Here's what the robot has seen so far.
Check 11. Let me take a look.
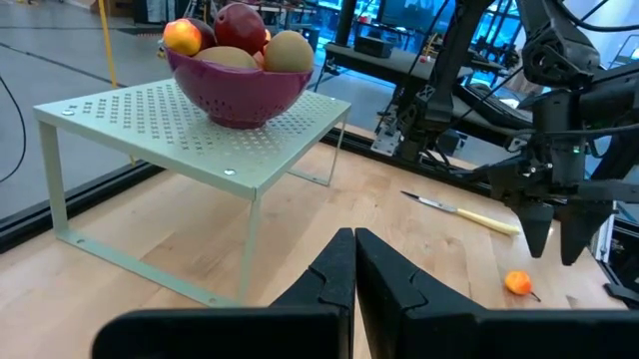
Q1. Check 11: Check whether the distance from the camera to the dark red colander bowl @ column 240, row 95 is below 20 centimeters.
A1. no

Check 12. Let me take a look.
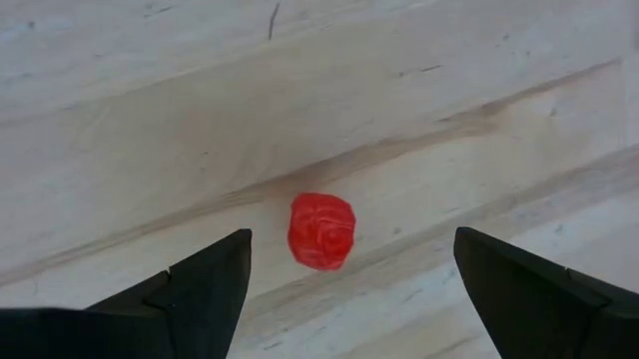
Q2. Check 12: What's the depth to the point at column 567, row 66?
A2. The point at column 567, row 66 sits about 15.1 centimeters away.

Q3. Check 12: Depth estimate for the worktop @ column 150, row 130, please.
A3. Close to 11.7 centimeters.

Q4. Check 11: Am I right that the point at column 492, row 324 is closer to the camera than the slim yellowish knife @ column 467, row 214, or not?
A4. yes

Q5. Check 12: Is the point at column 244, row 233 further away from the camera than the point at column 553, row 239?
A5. no

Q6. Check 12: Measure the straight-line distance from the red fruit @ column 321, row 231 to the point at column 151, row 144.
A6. Roughly 7.0 centimeters in a straight line.

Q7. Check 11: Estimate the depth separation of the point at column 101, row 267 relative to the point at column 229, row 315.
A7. My estimate is 30.0 centimeters.

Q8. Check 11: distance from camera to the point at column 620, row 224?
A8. I'd estimate 65.8 centimeters.

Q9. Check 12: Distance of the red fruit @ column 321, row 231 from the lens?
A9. It's 11.4 centimeters away.

